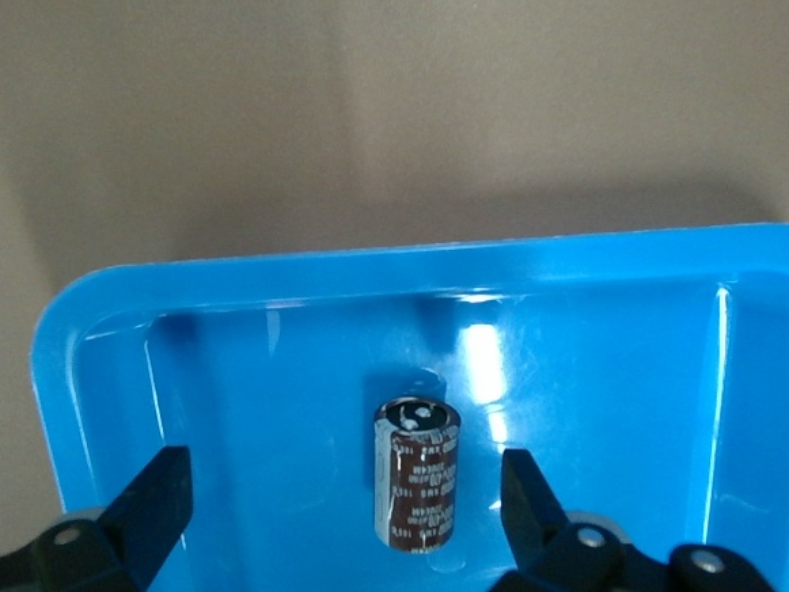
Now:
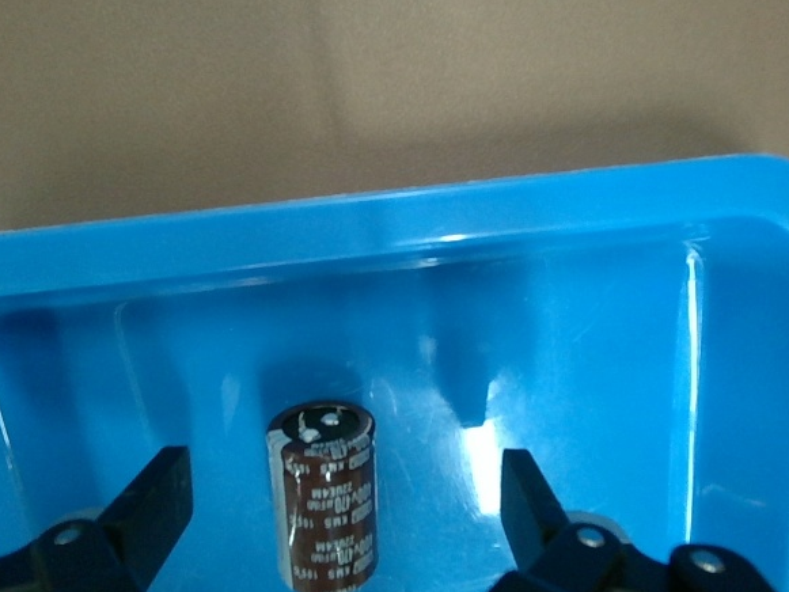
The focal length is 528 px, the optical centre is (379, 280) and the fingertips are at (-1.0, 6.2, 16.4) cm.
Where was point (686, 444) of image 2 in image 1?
[708, 452]
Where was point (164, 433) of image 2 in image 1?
[294, 418]
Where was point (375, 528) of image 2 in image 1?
[455, 501]
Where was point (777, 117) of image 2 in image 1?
out of view
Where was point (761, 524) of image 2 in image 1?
[768, 526]
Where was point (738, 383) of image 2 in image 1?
[756, 402]
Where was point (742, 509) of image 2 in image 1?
[752, 511]
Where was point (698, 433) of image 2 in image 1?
[719, 443]
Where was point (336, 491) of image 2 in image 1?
[432, 469]
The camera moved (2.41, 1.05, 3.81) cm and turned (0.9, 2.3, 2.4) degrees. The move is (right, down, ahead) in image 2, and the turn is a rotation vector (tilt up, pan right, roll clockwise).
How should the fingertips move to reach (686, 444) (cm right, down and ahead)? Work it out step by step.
Match in image 1: (708, 452)
Lens distortion: small
Without the rotation = (708, 452) rotated by (-0.9, -2.3, -2.4) degrees = (688, 444)
Disparity in x = 688 − 686 = 2 px, too small to triangulate
Depth by eye ≈ 17.0 cm
Right of the camera ≈ 10.0 cm
Down from the camera ≈ 5.4 cm
Offset = (right, down, depth) − fingertips = (10.0, 5.4, 17.0) − (-1.0, 6.2, 16.4) = (11.0, -0.8, 0.6) cm
Between the fingers? no
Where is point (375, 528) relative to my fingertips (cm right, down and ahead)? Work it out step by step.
Match in image 1: (455, 501)
Lens distortion: small
Without the rotation = (455, 501) rotated by (-0.9, -2.3, -2.4) degrees = (443, 507)
Disparity in x = 443 − 375 = 68 px
Pixels from centre = 443 − 379 = 64 px
Depth = (focal length × move right − pixels from centre × move ahead) ÷ disparity = (528 × 2.41 − 64 × 3.81) ÷ 68 = (1272.48 − 243.84) ÷ 68 = 1028.64 ÷ 68 = 15.1 cm
Right of the camera = (x − centre x) × depth ÷ focal length = (375 − 379) × 15.1 ÷ 528 = -0.1 cm
Down from the camera = (y − centre y) × depth ÷ focal length = (528 − 280) × 15.1 ÷ 528 = 7.1 cm
Offset = (right, down, depth) − fingertips = (-0.1, 7.1, 15.1) − (-1.0, 6.2, 16.4) = (0.9, 0.9, -1.3) cm
Between the fingers? yes
